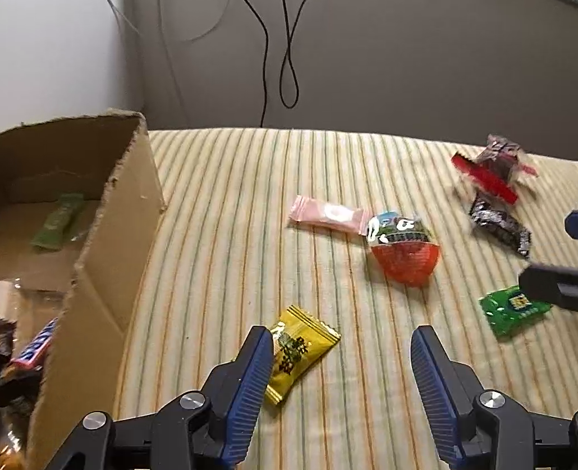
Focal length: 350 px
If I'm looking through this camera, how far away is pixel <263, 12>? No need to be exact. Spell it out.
Forty-six centimetres.
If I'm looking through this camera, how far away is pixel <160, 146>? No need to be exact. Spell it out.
Twenty-five centimetres.
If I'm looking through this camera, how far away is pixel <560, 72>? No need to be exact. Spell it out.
Forty-six centimetres.
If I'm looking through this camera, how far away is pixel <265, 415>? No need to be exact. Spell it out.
Thirteen centimetres.
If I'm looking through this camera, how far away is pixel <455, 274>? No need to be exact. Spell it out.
Eighteen centimetres.
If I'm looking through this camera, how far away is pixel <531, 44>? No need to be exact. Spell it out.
Forty-three centimetres.
